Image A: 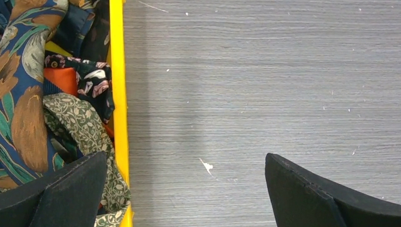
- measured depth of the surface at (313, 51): 35.1 cm
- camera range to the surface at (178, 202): 32.7 cm
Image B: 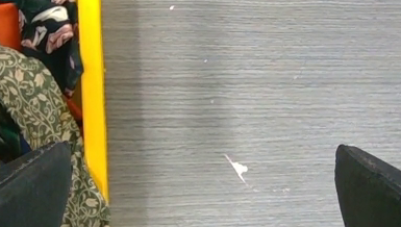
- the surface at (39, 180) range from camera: 12.3 cm
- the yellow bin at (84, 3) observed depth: 25.9 cm
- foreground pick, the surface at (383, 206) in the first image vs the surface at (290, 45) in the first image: the surface at (383, 206) in the first image
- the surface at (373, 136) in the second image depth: 33.9 cm
